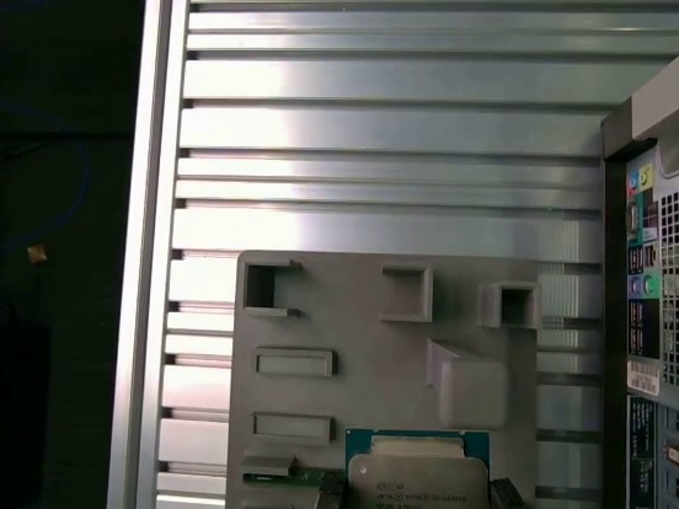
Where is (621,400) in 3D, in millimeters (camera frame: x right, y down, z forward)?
(188, 97, 316)

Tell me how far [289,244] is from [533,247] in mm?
178

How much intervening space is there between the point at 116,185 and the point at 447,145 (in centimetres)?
110.9

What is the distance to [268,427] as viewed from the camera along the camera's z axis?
0.338 meters

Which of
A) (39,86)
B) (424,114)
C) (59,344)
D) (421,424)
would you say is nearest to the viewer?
(421,424)

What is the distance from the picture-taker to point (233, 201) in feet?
1.229

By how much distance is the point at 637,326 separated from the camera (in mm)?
308

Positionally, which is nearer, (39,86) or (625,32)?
(625,32)

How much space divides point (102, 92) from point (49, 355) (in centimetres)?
68.9

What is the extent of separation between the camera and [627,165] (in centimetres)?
32.9

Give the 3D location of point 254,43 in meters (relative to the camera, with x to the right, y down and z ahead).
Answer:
(-0.067, -0.164, 0.384)

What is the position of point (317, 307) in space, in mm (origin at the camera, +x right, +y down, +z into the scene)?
(-16, 39, 352)

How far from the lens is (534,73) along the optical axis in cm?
36.0

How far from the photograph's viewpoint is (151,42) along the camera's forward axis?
1.281ft

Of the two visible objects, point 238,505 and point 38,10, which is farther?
point 38,10

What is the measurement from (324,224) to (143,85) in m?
0.183

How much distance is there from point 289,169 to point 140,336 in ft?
0.558

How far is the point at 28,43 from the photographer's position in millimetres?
1316

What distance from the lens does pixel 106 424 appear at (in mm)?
1189

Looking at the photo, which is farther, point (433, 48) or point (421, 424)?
point (433, 48)

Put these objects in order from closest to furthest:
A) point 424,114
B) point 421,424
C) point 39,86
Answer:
point 421,424
point 424,114
point 39,86

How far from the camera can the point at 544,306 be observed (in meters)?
0.344
